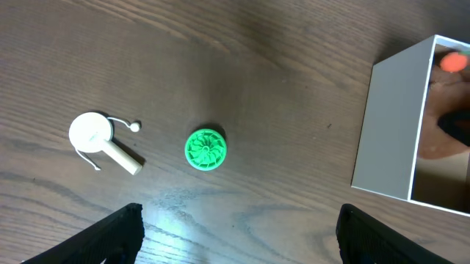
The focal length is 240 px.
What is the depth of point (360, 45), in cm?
35.9
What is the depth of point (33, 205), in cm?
29.2
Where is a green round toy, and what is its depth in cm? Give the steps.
Pixel: (206, 149)
Opposite edges: (190, 164), (220, 134)
Span in the image = √((220 − 190)² + (164 − 134)²) = 42 px
Real span ≈ 5.3 cm
Depth = focal length × real span / span in the image = 240 × 5.3 / 42 = 30.3 cm
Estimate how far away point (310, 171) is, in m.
0.337
